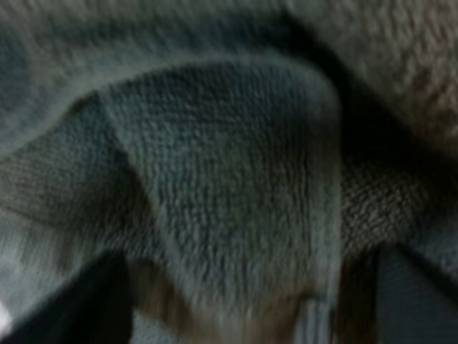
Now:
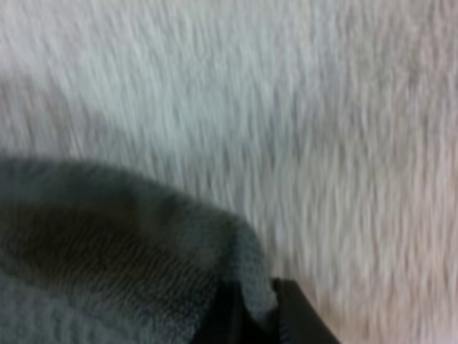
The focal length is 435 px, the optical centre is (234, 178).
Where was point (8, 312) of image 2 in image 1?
out of view
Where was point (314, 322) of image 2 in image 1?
on the gripper
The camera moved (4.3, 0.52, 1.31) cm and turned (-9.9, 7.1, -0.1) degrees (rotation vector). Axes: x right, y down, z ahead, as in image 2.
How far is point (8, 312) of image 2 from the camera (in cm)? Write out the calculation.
In image 1: out of view, so can't triangulate
Depth by eye ≈ 12.5 cm
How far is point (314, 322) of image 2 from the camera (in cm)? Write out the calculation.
In image 1: it moves with the camera, so can't triangulate
Depth by eye ≈ 7.5 cm
